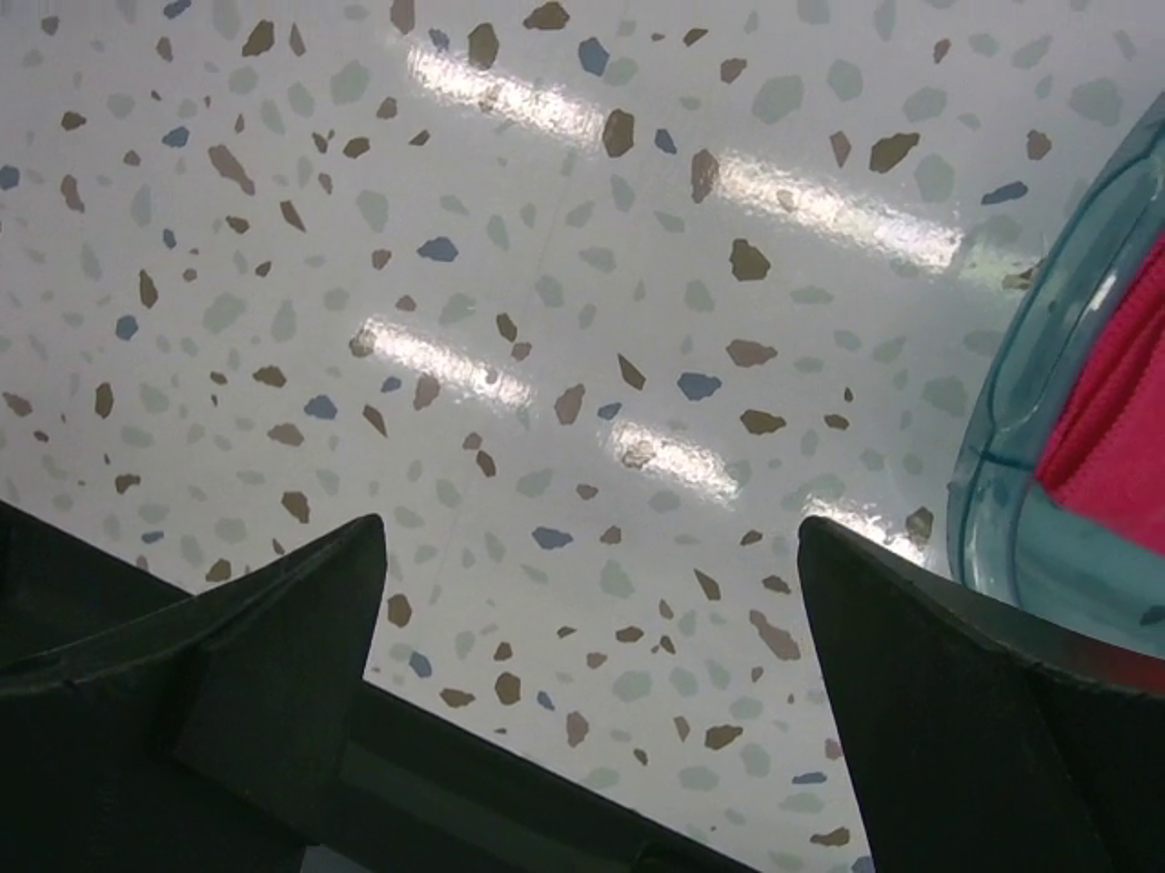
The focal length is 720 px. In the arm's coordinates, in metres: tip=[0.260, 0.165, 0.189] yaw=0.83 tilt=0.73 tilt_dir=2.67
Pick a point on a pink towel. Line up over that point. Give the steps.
Pink towel: at (1102, 464)
Spot straight below the gripper: (686, 419)
Gap right in the picture ≈ 0.160 m
Gap up in the picture ≈ -0.009 m
Picture right, in the arm's axes = (cos(yaw), sin(yaw)) = (cos(0.83), sin(0.83)) = (0.675, 0.738)
Picture up, in the arm's axes = (-sin(yaw), cos(yaw)) = (-0.738, 0.675)
Move = gap right × picture right + gap up × picture up = 0.160 × (0.675, 0.738) + (-0.009) × (-0.738, 0.675) = (0.115, 0.112) m
Goal = tip + move = (0.260, 0.165) + (0.115, 0.112) = (0.375, 0.277) m
Length of the move = √(0.115² + 0.112²) = 0.161 m
Lined up before moving (within 0.02 m)? 0.161 ≥ 0.02, so no
